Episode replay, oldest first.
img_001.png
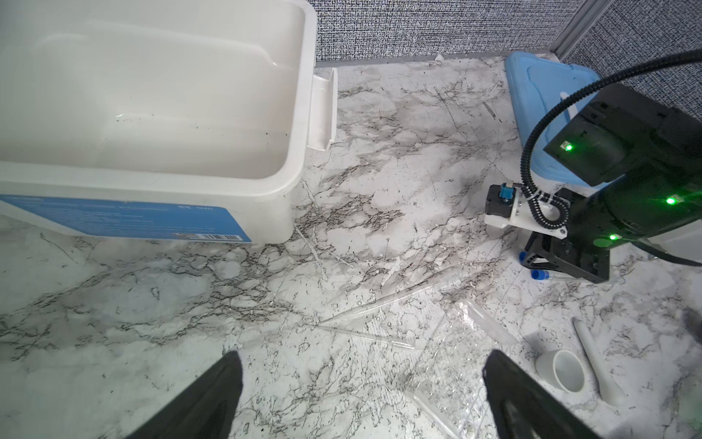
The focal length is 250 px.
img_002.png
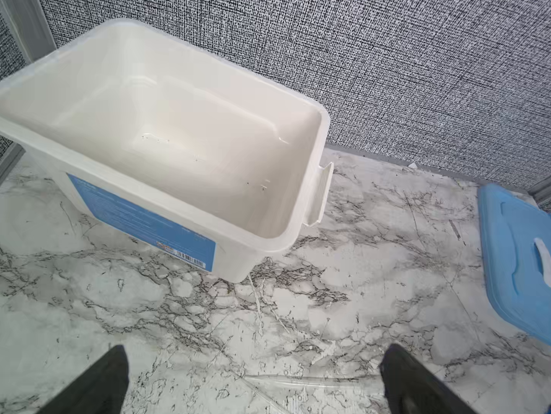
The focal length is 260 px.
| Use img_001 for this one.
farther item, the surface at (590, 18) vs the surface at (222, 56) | The surface at (590, 18) |
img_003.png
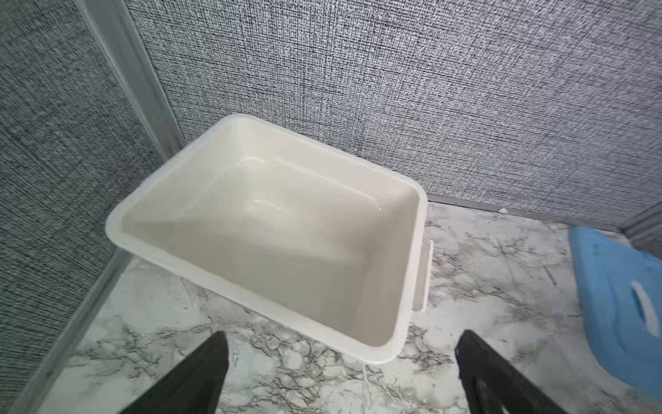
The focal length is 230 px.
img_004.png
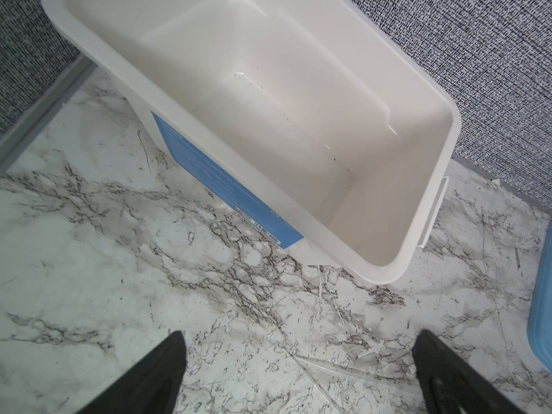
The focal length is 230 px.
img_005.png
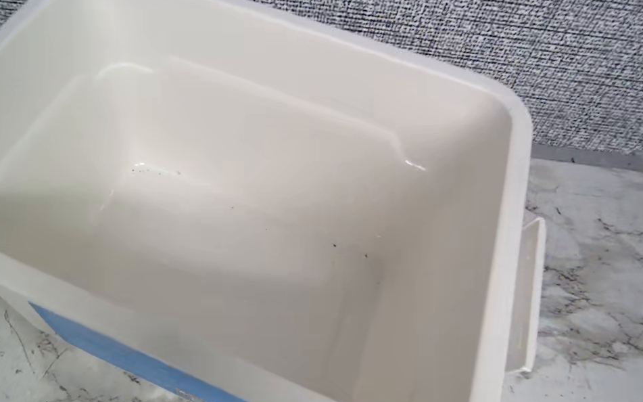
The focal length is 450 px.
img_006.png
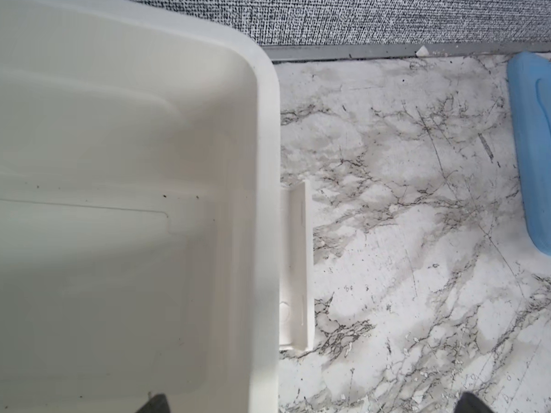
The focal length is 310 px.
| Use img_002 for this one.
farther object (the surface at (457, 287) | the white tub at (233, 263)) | The surface at (457, 287) |
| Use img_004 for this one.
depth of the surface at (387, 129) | 0.310 m |
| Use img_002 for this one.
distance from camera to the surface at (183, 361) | 0.306 m |
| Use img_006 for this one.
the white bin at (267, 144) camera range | 0.170 m |
